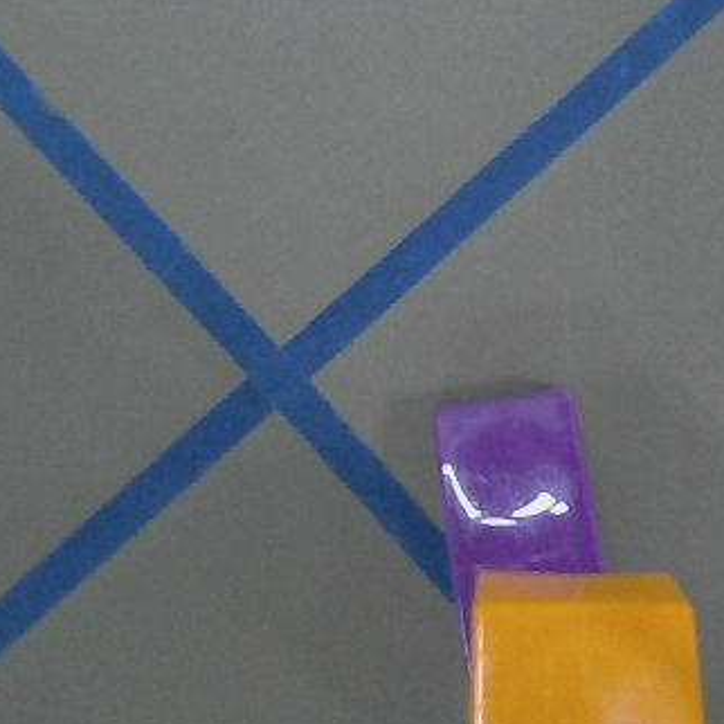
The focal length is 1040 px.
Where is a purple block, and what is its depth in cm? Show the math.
Location: (516, 491)
Edge pixels: (447, 525), (593, 500)
Apparent span = √((593 − 447)² + (525 − 500)²) = 148 px
True span ≈ 3.2 cm
Depth = focal length × true span ÷ apparent span = 1040 × 3.2 ÷ 148 = 22.5 cm
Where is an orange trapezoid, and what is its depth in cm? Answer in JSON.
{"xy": [585, 698], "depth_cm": 14.6}
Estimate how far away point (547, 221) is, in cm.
24.4
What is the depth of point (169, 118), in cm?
24.4
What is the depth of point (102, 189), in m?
0.24
